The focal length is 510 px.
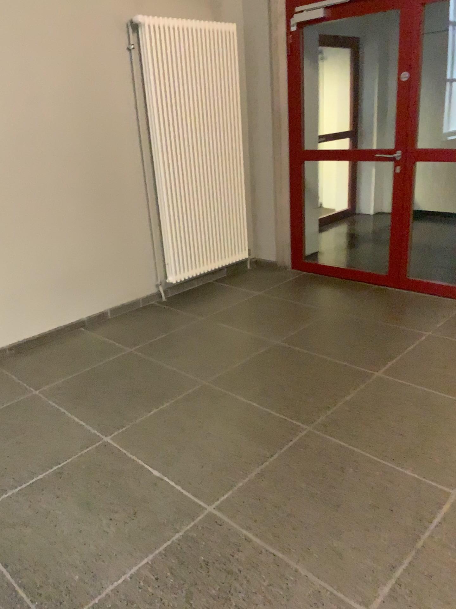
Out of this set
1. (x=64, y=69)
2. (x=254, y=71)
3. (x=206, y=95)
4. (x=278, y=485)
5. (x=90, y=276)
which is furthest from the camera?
(x=254, y=71)

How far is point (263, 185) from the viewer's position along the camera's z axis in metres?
4.71

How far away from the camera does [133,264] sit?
4105 millimetres

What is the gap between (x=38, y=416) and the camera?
2.69 metres

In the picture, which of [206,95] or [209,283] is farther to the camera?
[209,283]

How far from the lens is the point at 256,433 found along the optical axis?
2441 mm

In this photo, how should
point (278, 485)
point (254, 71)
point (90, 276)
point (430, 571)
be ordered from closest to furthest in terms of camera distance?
1. point (430, 571)
2. point (278, 485)
3. point (90, 276)
4. point (254, 71)

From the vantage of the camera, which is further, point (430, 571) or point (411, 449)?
point (411, 449)

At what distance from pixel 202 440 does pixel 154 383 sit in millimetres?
659

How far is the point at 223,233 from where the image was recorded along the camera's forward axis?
4629mm

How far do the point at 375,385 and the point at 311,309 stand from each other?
1.19 metres

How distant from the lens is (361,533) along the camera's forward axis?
71.8 inches

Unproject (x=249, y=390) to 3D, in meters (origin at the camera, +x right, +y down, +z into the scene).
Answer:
(0.12, 0.51, 2.82)

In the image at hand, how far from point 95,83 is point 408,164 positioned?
2.33m

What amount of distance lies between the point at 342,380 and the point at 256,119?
8.85ft

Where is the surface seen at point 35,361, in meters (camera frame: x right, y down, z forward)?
(-1.26, 0.42, 3.32)

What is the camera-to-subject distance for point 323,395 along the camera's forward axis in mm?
2717

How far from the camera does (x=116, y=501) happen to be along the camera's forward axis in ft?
6.74

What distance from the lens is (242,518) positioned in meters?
1.93

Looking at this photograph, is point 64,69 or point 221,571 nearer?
point 221,571

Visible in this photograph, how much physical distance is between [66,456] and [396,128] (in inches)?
122

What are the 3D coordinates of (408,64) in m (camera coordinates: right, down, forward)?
(1.29, -1.66, 3.60)

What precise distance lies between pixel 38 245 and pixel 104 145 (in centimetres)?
88
